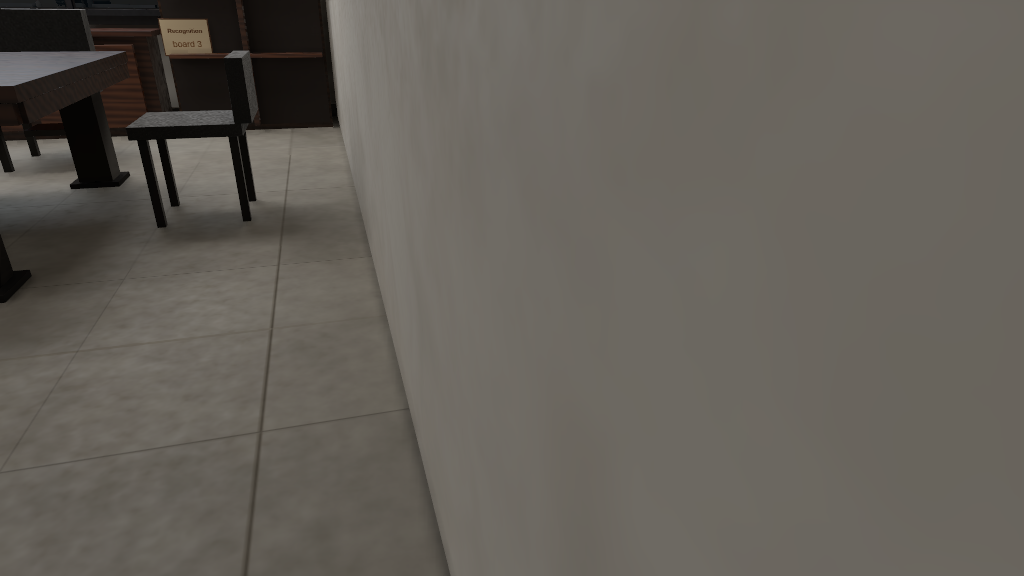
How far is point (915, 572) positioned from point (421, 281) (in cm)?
108.1

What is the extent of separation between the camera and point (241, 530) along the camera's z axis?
1.376 m

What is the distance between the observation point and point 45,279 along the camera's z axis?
2558mm

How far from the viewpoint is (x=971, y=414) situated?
0.162 metres

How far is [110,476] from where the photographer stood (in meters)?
1.523

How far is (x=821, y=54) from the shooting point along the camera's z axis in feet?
0.645

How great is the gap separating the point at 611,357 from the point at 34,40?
528.4cm

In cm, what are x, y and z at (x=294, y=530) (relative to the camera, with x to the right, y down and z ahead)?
(-47.9, 53.4, 137.8)

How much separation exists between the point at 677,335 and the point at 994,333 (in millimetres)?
152

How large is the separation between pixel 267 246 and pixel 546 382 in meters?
2.701

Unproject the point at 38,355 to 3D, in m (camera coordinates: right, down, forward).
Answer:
(-1.532, 0.218, 2.024)

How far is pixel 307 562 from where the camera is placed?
4.267 ft

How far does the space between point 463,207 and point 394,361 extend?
1.349 meters

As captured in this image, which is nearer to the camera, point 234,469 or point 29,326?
point 234,469

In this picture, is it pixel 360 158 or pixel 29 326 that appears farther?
pixel 360 158

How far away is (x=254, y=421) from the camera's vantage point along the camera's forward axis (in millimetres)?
1727

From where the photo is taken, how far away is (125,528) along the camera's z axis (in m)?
1.376

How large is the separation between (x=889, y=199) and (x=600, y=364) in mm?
236

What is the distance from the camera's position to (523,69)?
1.577 ft

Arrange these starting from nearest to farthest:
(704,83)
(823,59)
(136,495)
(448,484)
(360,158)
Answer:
(823,59) < (704,83) < (448,484) < (136,495) < (360,158)

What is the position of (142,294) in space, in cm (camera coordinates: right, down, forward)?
(-144.3, 2.5, 244.4)

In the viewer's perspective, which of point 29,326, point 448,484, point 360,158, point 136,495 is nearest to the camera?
point 448,484

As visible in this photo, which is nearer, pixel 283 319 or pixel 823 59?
pixel 823 59
